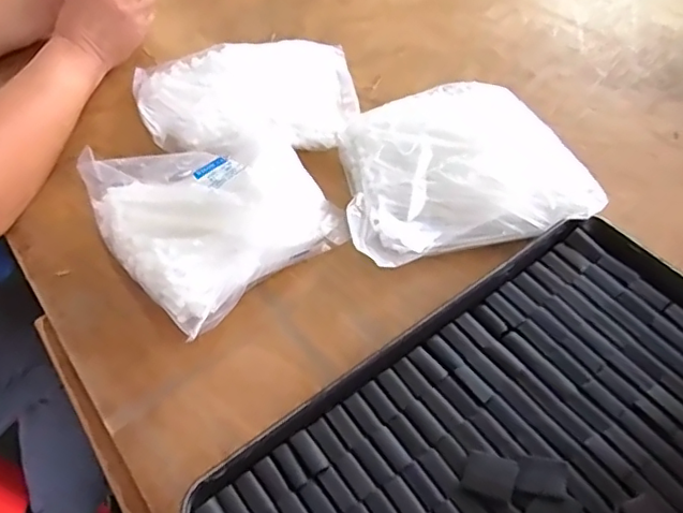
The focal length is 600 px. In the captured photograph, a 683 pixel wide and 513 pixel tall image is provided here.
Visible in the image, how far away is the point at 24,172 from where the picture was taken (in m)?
0.593

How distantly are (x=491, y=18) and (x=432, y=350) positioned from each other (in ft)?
1.506

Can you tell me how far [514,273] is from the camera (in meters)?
0.478

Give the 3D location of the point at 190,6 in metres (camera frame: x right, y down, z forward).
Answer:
(-0.205, -0.338, 0.815)

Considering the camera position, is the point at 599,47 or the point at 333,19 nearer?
the point at 599,47

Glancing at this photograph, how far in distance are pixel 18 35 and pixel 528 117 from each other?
63.8 centimetres

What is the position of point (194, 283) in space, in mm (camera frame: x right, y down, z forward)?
(-118, 22, 483)

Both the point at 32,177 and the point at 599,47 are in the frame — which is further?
the point at 599,47

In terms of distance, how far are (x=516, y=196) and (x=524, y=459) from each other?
0.218m

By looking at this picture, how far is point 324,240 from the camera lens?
1.737 ft

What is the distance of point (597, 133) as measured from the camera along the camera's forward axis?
59.0 cm

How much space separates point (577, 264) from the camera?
477 mm

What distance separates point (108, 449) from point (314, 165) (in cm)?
30.5

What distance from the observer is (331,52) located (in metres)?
0.704

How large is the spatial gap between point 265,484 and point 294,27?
579 mm

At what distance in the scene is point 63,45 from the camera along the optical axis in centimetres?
66.7

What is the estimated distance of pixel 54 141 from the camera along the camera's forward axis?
24.62 inches

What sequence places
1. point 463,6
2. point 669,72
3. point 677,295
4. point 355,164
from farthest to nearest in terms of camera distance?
point 463,6
point 669,72
point 355,164
point 677,295

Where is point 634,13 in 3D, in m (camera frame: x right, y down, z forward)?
(0.341, -0.283, 0.702)

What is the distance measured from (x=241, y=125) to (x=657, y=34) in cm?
47.4

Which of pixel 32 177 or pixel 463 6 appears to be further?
pixel 463 6

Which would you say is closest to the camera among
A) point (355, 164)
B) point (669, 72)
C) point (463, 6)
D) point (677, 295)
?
point (677, 295)

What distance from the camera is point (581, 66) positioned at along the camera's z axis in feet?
2.152
